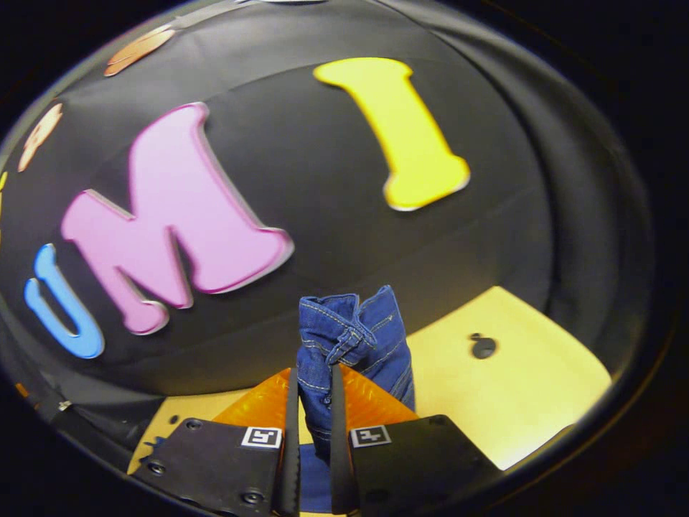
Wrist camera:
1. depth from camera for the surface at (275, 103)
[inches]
Measured from the camera, the surface at (275, 103) is 8.9in away.
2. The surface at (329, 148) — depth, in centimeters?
Along the camera's viewing axis, the surface at (329, 148) is 26.5cm out.
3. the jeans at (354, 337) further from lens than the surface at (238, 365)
No
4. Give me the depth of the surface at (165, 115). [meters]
The range from the camera to the surface at (165, 115) is 0.190m.
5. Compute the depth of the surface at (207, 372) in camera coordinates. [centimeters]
From the lens, the surface at (207, 372) is about 37.9cm away.
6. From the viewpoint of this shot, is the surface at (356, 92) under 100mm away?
No
